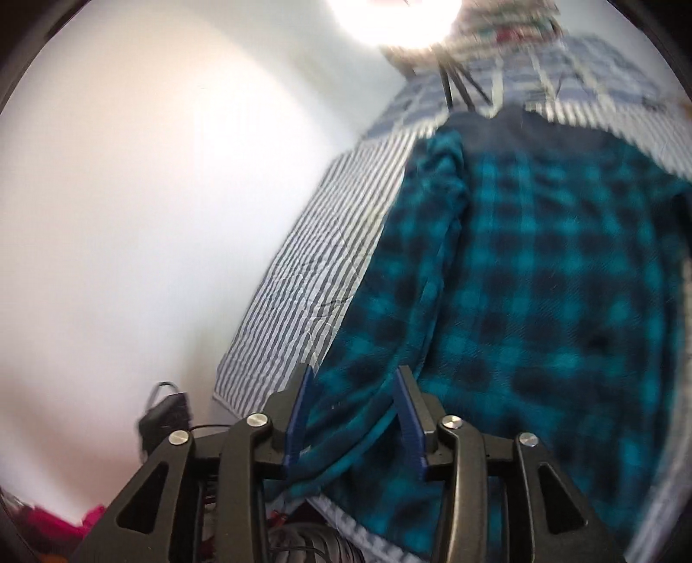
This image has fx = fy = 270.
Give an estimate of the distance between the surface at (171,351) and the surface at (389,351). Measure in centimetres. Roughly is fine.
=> roughly 45 centimetres
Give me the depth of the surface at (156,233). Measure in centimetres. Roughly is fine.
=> roughly 41 centimetres
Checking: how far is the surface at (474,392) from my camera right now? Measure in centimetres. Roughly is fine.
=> roughly 22 centimetres
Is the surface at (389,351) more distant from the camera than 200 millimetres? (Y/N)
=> Y
